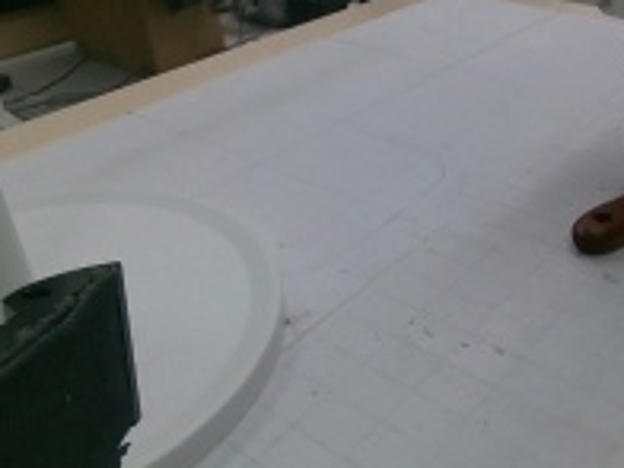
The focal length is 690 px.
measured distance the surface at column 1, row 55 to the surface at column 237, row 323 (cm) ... 268.8
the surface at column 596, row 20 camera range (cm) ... 68.7
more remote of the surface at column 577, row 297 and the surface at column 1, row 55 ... surface at column 1, row 55
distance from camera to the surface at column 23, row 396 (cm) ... 7.2
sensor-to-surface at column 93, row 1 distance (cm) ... 251.2
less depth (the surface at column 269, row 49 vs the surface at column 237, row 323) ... surface at column 237, row 323
